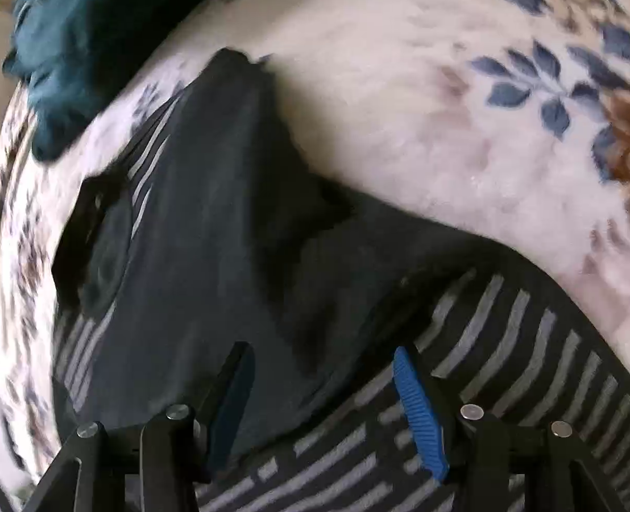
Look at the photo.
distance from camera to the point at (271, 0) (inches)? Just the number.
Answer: 9.3
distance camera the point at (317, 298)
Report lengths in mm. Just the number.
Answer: 180
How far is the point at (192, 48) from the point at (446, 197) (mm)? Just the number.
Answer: 293
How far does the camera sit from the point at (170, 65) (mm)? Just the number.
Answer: 282
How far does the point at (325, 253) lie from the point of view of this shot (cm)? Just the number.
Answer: 18.0
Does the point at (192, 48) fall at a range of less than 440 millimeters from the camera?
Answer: Yes.
